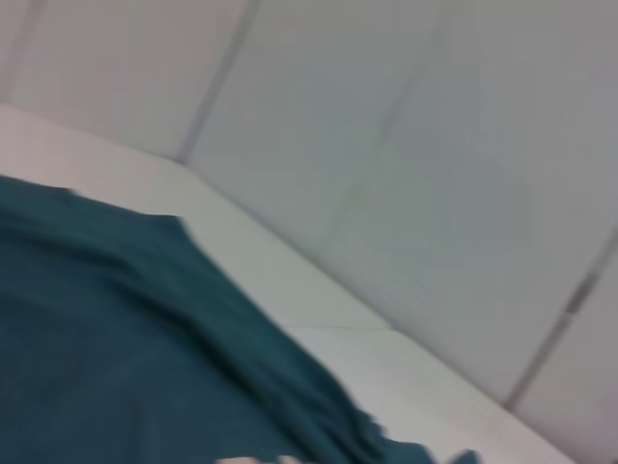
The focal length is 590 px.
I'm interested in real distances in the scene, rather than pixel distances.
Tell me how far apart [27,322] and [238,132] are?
78.5 centimetres

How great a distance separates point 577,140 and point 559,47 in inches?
5.27

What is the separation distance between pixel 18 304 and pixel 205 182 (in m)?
0.765

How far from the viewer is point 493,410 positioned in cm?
77.4

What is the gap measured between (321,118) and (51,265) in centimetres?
63.7

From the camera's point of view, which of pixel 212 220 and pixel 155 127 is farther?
pixel 155 127

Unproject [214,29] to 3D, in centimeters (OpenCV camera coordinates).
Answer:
(-16.1, -38.1, 108.9)

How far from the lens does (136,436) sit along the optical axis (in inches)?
13.73

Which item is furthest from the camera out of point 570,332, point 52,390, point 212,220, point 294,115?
point 294,115

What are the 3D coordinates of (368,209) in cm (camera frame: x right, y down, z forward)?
(10.8, -4.5, 96.3)

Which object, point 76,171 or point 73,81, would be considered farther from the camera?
point 73,81

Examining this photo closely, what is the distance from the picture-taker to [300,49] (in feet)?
3.504

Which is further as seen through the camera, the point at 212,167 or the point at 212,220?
the point at 212,167

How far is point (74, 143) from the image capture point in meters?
0.915

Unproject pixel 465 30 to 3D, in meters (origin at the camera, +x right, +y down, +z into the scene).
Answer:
(0.246, -0.311, 0.895)

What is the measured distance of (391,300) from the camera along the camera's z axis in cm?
92.3

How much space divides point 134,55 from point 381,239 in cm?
52.1

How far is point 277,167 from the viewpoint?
42.46 inches

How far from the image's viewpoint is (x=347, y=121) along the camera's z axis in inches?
39.50

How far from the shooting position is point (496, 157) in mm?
850

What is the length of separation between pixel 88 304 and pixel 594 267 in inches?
24.44

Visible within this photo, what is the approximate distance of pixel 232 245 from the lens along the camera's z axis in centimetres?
84.2

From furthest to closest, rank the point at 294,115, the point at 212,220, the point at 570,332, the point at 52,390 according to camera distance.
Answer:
1. the point at 294,115
2. the point at 212,220
3. the point at 570,332
4. the point at 52,390
